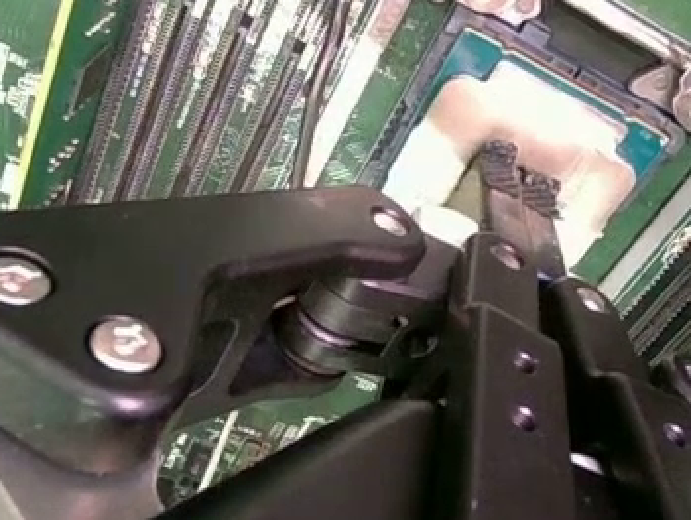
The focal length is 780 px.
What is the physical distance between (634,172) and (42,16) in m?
0.115

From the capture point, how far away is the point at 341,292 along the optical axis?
107 mm

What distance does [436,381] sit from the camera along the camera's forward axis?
0.097m

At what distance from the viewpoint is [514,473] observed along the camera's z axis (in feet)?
0.236

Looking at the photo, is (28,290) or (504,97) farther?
(504,97)

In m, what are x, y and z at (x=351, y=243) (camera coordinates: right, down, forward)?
(0.001, -0.002, 0.103)

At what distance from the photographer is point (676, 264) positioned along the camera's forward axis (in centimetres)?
16.4

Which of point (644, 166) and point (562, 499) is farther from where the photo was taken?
point (644, 166)

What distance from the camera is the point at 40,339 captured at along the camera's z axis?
6.9 centimetres

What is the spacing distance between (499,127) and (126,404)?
97 millimetres

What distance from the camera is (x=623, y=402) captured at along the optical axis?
0.093 m

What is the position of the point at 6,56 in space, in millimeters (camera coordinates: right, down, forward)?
(-64, -39, 157)

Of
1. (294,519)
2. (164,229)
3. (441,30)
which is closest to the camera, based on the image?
(294,519)

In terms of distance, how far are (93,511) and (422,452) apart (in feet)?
0.103

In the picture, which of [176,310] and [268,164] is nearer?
[176,310]

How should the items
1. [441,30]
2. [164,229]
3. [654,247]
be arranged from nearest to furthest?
[164,229], [441,30], [654,247]

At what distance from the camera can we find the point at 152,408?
7.0 centimetres

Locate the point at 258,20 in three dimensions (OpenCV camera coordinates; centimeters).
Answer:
(-1.5, -4.3, 14.4)

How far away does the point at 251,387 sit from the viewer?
105 mm

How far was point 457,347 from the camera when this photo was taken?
0.094 m

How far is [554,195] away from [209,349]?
79 mm

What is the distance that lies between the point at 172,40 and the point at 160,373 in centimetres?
9.2
